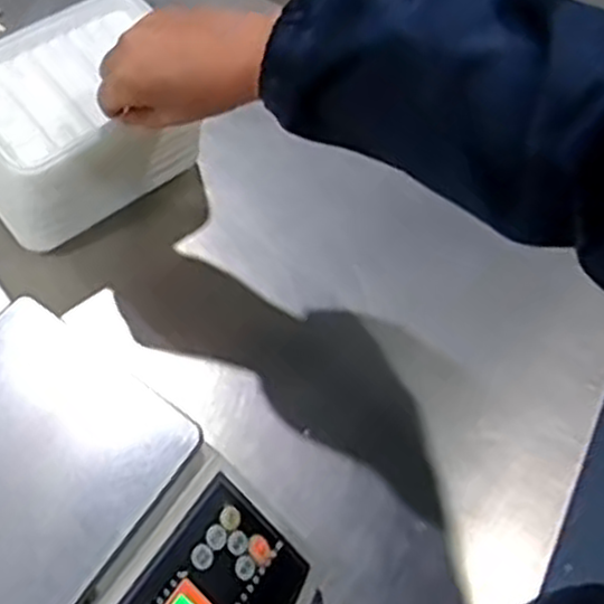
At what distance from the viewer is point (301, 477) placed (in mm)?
569

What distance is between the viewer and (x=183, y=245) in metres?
0.625

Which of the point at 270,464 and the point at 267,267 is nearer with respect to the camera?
the point at 270,464

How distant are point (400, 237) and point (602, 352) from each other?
164 mm

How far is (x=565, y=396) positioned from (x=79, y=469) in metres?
0.352

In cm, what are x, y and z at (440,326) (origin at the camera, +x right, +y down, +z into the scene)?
(9.9, 1.4, 64.5)

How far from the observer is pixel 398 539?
56.7 centimetres

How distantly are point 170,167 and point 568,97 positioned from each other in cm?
33.7

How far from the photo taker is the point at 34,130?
0.539 m

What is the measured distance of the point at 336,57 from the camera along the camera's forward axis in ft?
1.362

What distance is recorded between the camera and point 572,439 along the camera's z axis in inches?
24.55

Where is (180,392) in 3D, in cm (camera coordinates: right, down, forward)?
(-8.3, 5.9, 57.9)

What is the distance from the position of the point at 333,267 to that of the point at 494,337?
0.413ft

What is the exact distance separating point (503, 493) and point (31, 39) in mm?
446

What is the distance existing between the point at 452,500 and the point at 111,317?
25.7 cm

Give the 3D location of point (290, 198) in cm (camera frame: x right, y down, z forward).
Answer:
(-1.0, -8.4, 67.9)

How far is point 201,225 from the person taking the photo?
2.133ft

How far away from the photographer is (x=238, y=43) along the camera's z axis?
0.460 metres

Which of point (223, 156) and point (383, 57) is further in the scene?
point (223, 156)

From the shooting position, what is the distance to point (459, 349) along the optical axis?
0.640m

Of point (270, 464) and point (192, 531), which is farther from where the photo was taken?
point (270, 464)

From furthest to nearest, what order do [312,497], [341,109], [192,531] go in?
[312,497], [192,531], [341,109]

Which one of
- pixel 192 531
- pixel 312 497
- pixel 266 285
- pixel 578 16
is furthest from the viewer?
pixel 266 285
